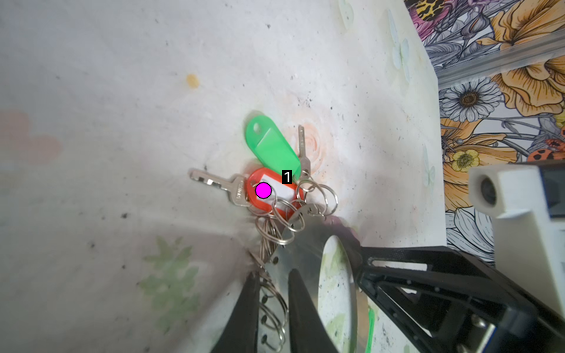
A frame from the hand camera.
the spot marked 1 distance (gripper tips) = 4.4 centimeters.
